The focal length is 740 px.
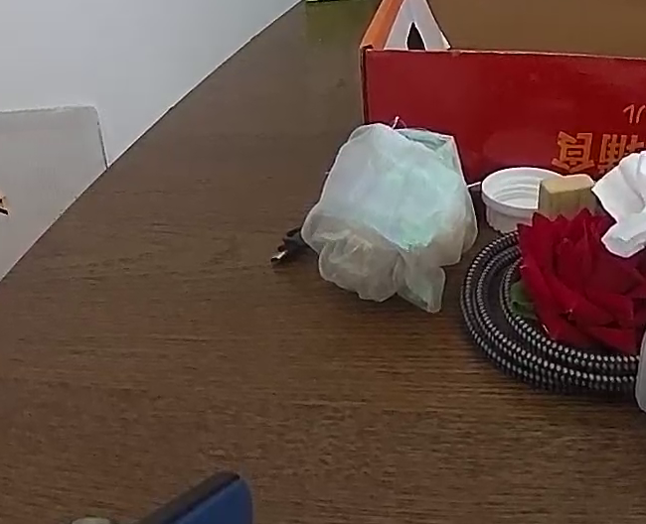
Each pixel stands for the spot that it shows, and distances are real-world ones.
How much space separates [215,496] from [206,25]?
2.887 ft

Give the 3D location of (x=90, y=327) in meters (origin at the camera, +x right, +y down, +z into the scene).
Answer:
(-0.096, 0.025, 0.292)

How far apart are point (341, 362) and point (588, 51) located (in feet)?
1.20

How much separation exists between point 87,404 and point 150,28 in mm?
793

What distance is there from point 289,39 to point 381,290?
42.4 centimetres

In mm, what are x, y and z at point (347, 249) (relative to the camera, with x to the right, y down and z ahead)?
(8, -4, 260)

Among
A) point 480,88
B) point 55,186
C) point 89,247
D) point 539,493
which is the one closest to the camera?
point 539,493

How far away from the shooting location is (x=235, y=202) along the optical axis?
370 mm

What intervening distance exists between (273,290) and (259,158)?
0.14 metres

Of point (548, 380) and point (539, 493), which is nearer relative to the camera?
point (539, 493)

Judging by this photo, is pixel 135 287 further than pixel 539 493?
Yes

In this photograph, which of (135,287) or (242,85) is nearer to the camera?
(135,287)

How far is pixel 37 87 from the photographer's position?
1034mm

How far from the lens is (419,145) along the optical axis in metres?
0.26

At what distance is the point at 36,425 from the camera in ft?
0.81

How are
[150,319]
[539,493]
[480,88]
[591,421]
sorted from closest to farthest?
[539,493], [591,421], [150,319], [480,88]

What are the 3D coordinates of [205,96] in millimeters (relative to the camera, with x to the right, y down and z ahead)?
(-87, -116, 517)

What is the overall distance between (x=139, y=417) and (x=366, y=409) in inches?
3.06

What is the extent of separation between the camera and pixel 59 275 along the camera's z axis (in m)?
0.33

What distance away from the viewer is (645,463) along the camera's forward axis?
19.9 cm

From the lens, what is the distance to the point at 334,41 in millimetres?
614

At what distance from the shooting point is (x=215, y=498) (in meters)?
0.12

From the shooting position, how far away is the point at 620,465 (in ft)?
0.66
